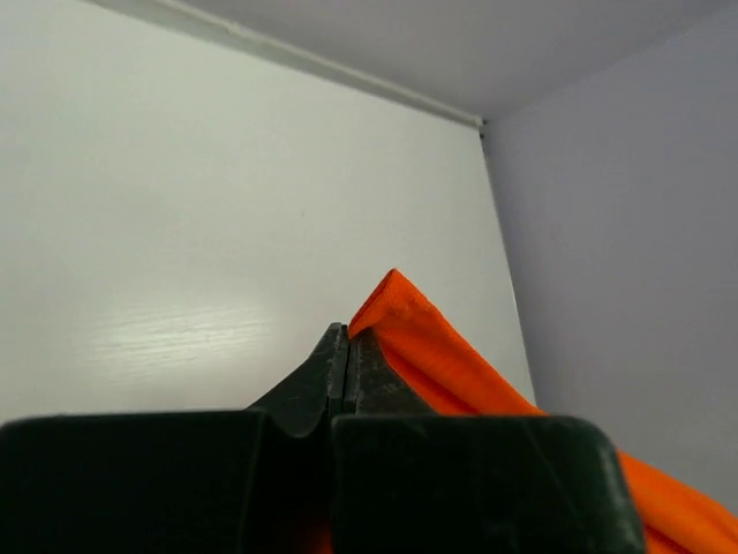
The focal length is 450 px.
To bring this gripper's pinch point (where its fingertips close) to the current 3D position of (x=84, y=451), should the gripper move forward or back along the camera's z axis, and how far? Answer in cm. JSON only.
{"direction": "back", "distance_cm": 11.7}

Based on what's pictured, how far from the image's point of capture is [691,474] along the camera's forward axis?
703 millimetres

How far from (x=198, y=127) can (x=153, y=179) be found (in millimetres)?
82

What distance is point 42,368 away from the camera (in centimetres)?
33.6

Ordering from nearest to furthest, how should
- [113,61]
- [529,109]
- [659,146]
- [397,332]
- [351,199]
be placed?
[397,332], [113,61], [351,199], [659,146], [529,109]

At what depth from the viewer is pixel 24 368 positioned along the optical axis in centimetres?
32.9

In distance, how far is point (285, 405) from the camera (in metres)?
0.081

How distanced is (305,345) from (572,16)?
1.862 ft

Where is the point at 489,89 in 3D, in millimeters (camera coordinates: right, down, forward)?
(203, -335, 776)

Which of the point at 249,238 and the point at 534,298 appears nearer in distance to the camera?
the point at 249,238

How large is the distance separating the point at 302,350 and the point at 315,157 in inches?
9.61

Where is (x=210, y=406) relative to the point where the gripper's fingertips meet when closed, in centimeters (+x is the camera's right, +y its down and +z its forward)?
(-14.4, 9.8, 26.7)

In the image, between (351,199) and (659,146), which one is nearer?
(351,199)

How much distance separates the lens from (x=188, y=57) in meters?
0.475

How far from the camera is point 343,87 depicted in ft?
2.088

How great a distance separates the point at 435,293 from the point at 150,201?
1.355ft

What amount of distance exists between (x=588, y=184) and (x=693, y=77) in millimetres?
208

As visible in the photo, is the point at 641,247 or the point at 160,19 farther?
the point at 641,247

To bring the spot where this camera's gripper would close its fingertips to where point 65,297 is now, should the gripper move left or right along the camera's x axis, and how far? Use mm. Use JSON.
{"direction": "left", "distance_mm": 238}

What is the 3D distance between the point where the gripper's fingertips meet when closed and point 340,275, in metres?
0.414

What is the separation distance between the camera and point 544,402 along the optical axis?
865mm

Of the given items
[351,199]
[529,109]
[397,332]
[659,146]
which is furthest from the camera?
[529,109]

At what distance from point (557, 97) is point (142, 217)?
74.8 centimetres

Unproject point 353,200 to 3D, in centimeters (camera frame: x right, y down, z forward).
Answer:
(-2.5, -11.1, 60.3)

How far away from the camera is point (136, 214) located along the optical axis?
40.6cm

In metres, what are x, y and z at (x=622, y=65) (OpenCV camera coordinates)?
(0.420, -0.366, 0.750)

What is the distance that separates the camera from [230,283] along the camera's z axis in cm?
45.6
